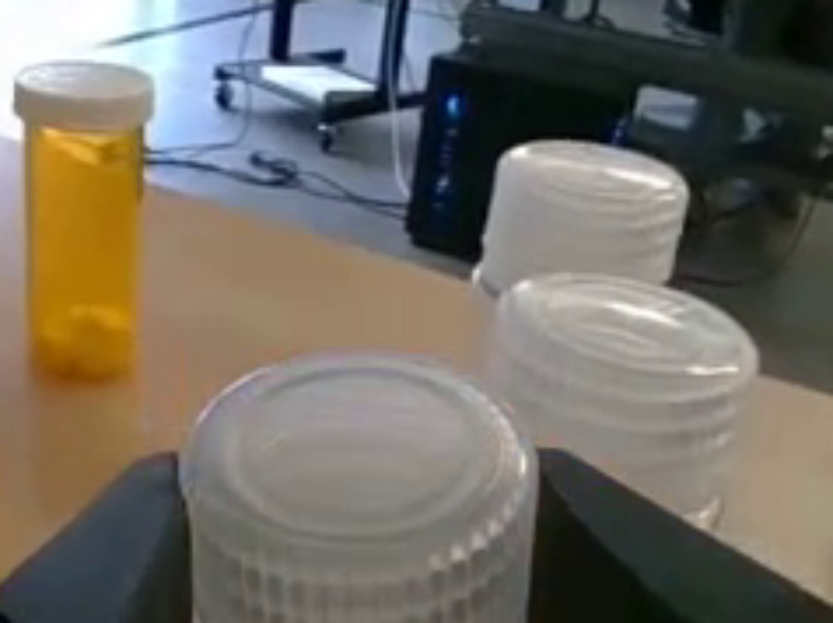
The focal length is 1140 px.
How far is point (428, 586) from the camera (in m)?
0.09
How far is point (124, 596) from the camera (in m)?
0.08
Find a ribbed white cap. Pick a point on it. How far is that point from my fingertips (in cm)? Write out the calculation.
Where the fingertips would meet: at (368, 501), depth ~ 10.9 cm
Ribbed white cap: at (82, 96), depth ~ 20.6 cm
Ahead = object depth - fingertip depth = 20.6 - 10.9 = 9.7 cm
Right of the fingertips ~ -4.3 cm
Down from the fingertips ~ -5.7 cm
Total distance = sqrt(ahead**2 + right**2 + down**2) = sqrt(9.7**2 + (-4.3)**2 + (-5.7)**2) = 12.0 cm
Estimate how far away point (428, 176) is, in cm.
291.6
